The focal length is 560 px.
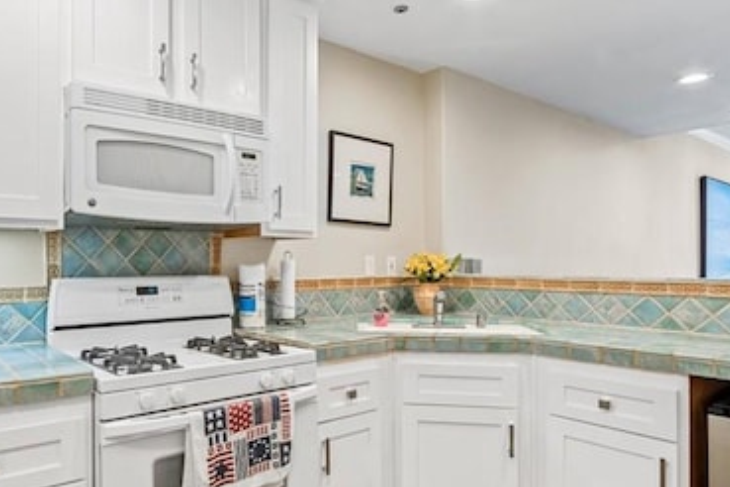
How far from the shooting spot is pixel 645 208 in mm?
5468

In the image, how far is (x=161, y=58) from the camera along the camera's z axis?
193 cm

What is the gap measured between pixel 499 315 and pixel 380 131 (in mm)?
1196

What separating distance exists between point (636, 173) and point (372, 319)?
3.48 metres

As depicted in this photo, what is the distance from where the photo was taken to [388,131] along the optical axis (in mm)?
3286

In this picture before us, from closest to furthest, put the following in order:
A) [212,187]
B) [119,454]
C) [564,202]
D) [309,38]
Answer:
[119,454] → [212,187] → [309,38] → [564,202]

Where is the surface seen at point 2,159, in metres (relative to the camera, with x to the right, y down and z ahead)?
(-1.10, -0.26, 1.53)

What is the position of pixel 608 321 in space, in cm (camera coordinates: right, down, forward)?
(107, 37, 278)

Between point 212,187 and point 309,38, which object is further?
point 309,38

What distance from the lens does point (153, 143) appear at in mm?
1841

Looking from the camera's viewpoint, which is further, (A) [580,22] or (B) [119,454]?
(A) [580,22]

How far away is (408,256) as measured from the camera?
3375mm

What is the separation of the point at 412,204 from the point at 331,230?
0.66 m

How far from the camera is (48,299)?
71.9 inches

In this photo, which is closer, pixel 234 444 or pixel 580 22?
pixel 234 444

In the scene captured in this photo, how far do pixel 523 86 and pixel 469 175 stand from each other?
0.74 metres

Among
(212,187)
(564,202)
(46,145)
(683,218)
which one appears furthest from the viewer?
(683,218)

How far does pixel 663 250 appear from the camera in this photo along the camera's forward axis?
5675mm

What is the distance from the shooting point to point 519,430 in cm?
226

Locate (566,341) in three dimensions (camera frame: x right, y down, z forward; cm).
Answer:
(72, 37, 222)

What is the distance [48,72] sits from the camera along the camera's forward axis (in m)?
1.64

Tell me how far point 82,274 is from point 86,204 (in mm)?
429

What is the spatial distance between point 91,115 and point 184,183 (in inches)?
15.2
